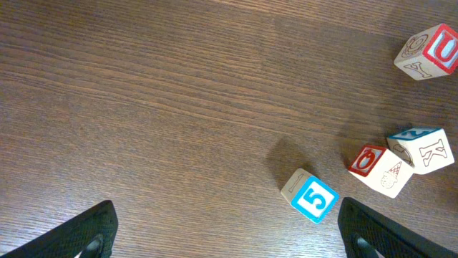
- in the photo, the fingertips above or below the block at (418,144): below
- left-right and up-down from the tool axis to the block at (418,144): right: 155 mm and down: 21 mm
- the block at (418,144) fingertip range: 182 mm
